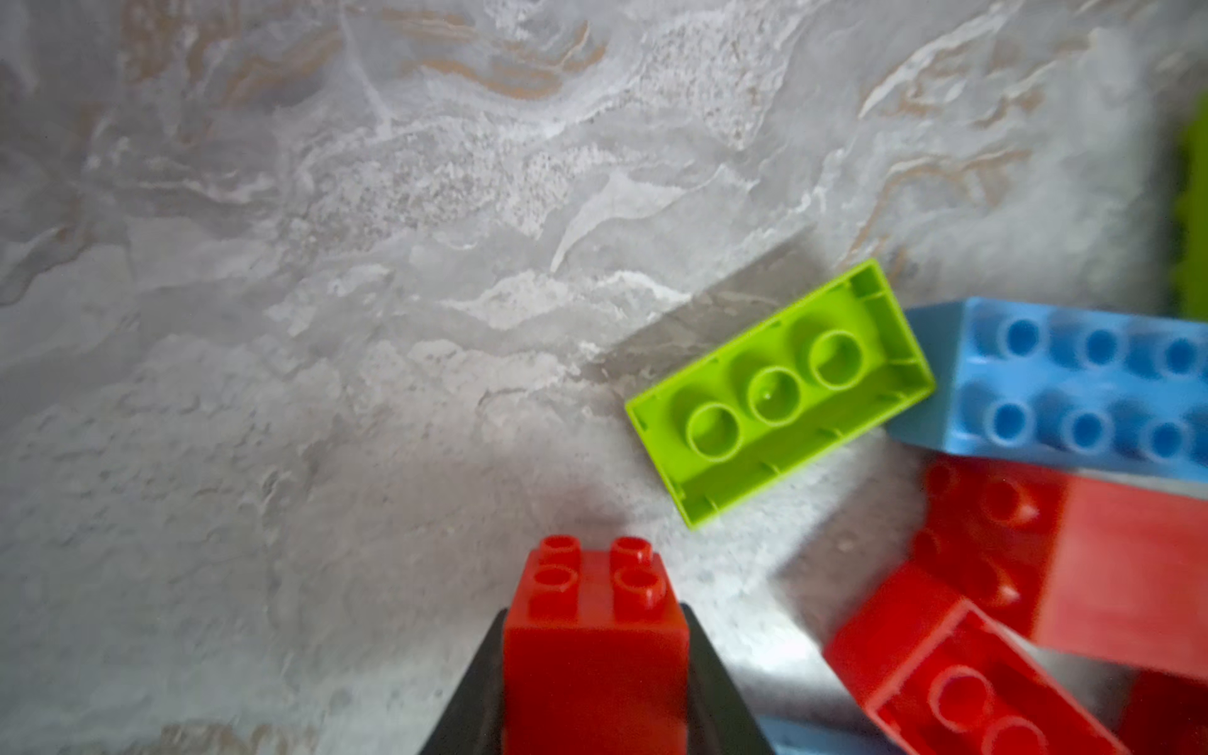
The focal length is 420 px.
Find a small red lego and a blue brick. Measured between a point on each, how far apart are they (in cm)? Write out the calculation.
Small red lego: at (593, 627), depth ≈ 7.2 cm
Blue brick: at (1063, 386), depth ≈ 9.0 cm
Difference in the image plane ≈ 10.7 cm
Depth difference = 9.0 - 7.2 = 1.8 cm
Total distance = sqrt(difference in the image plane^2 + depth difference^2) = sqrt(10.7^2 + 1.8^2) = 10.9 cm
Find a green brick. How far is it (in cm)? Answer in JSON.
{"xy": [828, 368], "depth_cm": 10.1}
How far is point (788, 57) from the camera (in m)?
0.106
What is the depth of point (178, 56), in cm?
10.8
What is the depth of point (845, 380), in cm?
9.8
